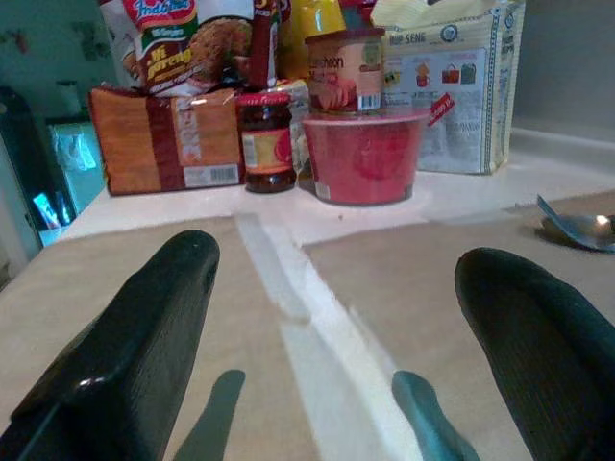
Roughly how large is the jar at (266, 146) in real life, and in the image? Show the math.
Real span ≈ 10.6 cm
Opposite edges: (263, 93), (270, 192)
Span in pixels = sqrt((270 - 263)^2 + (192 - 93)^2) = 99 px
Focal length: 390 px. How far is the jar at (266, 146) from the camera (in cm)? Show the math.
Distance from the camera = focal length * real span / span in pixels = 390 * 10.6 / 99 = 41.8 cm
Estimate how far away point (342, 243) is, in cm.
30.0
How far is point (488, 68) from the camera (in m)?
0.399
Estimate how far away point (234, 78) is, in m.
0.446
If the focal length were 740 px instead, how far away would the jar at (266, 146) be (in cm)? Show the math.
Distance from the camera = focal length * real span / span in pixels = 740 * 10.6 / 99 = 79.2 cm
